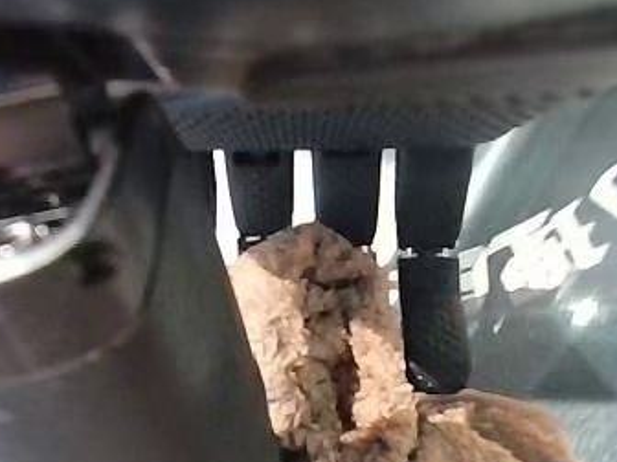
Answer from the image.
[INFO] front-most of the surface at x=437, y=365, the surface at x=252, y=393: The surface at x=252, y=393.
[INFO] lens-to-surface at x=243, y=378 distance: 6.8 cm.
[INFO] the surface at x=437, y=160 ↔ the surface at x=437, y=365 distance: 3.9 cm.
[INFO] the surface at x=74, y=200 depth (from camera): 5.6 cm.
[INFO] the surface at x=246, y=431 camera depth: 6.8 cm.
